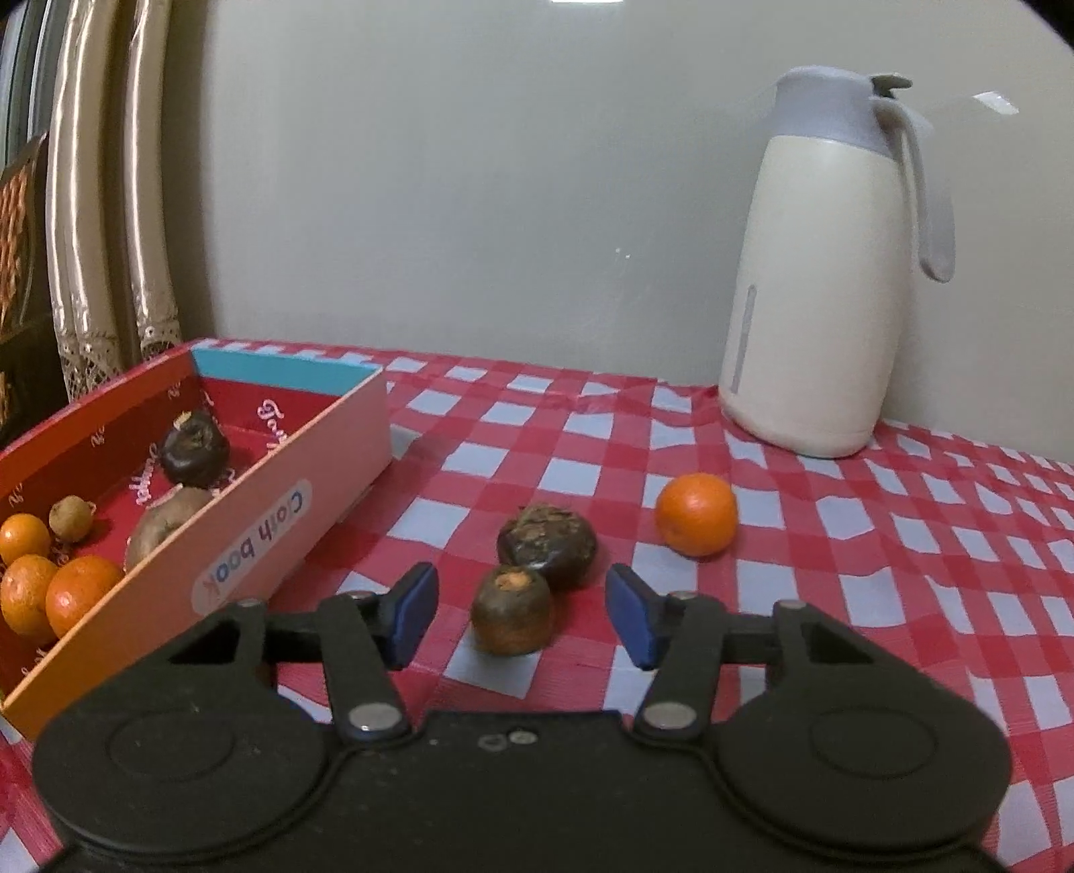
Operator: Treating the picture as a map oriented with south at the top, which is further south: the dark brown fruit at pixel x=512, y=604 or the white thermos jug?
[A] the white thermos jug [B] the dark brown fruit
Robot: A
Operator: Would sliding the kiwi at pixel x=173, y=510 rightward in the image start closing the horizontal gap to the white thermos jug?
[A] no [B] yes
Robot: B
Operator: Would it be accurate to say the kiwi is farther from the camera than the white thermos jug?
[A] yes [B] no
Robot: B
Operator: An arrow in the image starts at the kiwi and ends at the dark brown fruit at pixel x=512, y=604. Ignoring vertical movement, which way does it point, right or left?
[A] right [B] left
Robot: A
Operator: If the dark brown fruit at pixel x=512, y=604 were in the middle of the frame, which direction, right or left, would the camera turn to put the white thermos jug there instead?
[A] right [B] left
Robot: A
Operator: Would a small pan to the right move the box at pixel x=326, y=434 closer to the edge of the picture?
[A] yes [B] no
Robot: A
